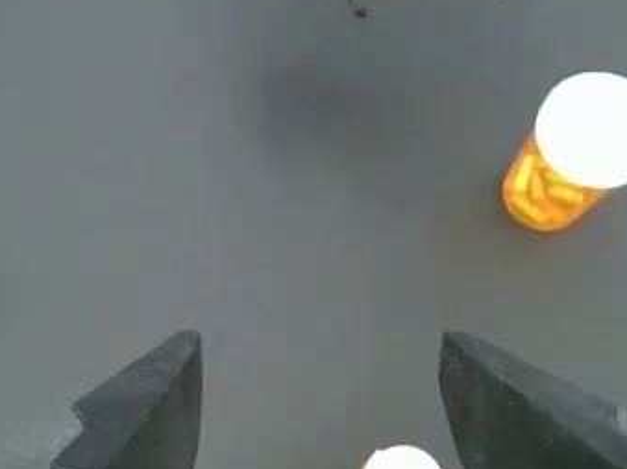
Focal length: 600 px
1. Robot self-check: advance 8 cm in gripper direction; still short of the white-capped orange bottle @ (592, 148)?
yes
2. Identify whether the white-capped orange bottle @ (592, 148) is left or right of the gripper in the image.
I'm going with right.
